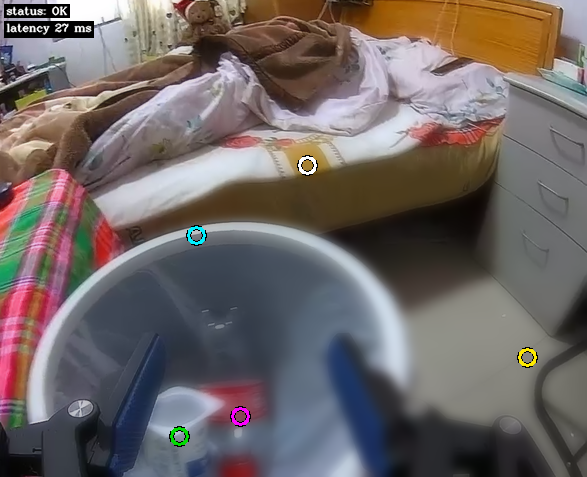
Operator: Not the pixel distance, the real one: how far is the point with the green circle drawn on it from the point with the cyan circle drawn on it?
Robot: The real-world distance between the point with the green circle drawn on it and the point with the cyan circle drawn on it is approximately 16.3 cm.
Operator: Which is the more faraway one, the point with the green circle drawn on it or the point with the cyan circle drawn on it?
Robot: Between the point with the green circle drawn on it and the point with the cyan circle drawn on it, the object deeper in the scene is the point with the cyan circle drawn on it.
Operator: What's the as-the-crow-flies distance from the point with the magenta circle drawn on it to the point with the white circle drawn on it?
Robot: The real-world distance between the point with the magenta circle drawn on it and the point with the white circle drawn on it is approximately 52.2 cm.
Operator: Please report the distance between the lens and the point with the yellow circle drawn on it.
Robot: The distance between the camera and the point with the yellow circle drawn on it comes out to 69.0 cm.
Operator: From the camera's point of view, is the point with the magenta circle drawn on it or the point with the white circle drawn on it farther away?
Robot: Of the point with the white circle drawn on it and the point with the magenta circle drawn on it, the more distant from the viewpoint is the point with the white circle drawn on it.
